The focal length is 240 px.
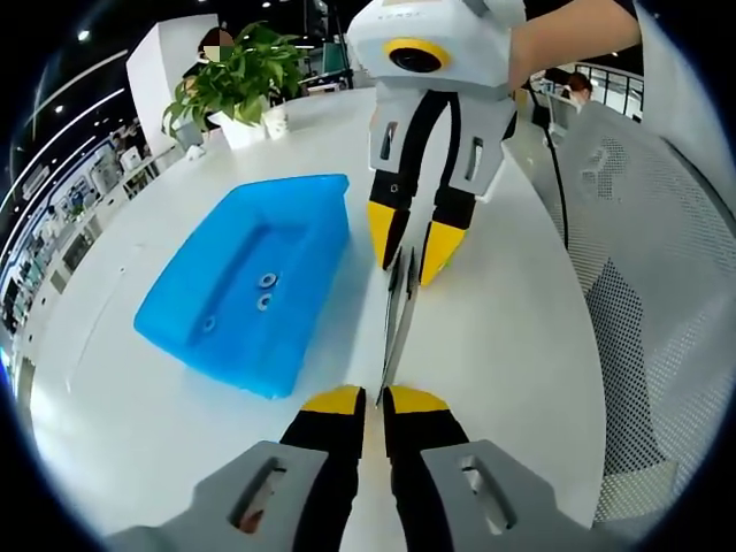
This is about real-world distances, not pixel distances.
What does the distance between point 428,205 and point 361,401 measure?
0.197m

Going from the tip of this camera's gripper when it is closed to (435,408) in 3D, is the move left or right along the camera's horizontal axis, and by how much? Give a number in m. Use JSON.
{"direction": "right", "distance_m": 0.021}

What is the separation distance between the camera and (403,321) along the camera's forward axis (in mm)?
152

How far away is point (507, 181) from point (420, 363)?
0.870 ft

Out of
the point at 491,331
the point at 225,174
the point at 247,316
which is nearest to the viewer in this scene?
the point at 491,331

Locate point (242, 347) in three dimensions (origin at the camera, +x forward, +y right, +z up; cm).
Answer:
(14.4, -8.9, -4.8)

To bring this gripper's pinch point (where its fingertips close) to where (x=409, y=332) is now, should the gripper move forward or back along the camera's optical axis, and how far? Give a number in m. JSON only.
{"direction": "forward", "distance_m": 0.030}

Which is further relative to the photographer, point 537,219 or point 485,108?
point 537,219

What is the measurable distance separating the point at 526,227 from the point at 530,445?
193 mm

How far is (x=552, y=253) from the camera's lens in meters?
0.176

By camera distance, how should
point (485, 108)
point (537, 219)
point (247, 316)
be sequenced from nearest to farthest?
point (485, 108)
point (247, 316)
point (537, 219)

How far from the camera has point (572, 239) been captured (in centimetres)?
18.7

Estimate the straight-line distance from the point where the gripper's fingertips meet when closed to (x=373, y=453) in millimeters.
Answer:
35

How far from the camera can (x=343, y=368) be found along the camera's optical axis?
0.441 feet

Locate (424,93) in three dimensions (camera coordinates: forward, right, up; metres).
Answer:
(0.108, 0.030, 0.106)

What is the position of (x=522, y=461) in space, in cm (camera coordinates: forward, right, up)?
(8.3, 8.1, -9.9)

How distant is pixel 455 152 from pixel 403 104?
0.044 metres

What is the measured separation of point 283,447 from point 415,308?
119 mm

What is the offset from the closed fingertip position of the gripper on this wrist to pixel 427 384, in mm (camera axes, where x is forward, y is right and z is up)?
(8, 27, 0)

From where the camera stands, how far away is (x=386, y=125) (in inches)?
5.07

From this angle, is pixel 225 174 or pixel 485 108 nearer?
pixel 485 108

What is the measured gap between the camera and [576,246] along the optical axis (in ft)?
0.593

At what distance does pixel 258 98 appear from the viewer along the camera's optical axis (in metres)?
0.386

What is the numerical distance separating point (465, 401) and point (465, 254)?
11.4 cm

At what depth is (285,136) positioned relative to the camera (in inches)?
19.90

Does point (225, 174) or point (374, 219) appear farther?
point (225, 174)

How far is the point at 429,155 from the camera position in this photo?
322 mm
